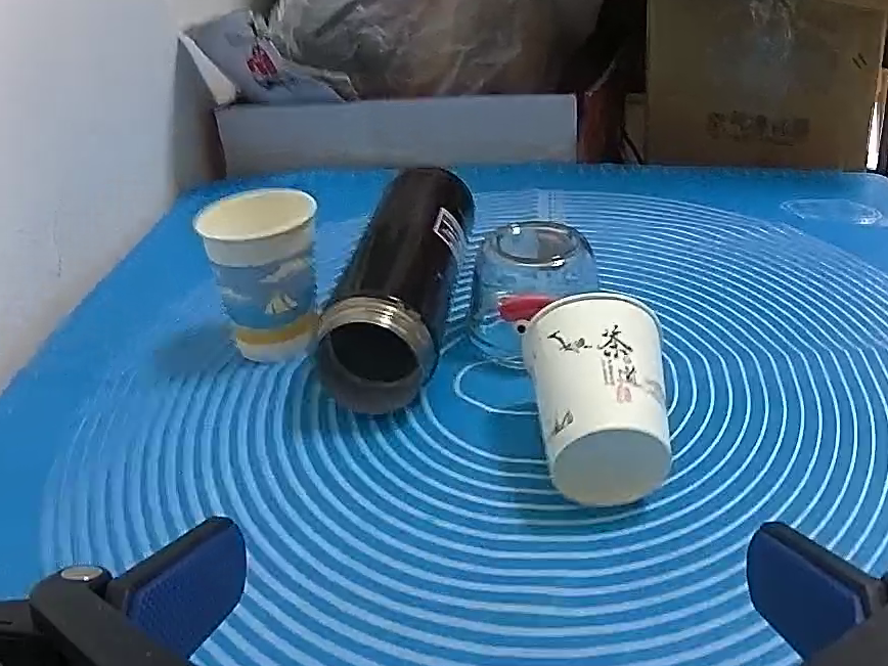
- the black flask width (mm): 60
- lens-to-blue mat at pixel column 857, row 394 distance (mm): 399
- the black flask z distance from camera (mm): 394
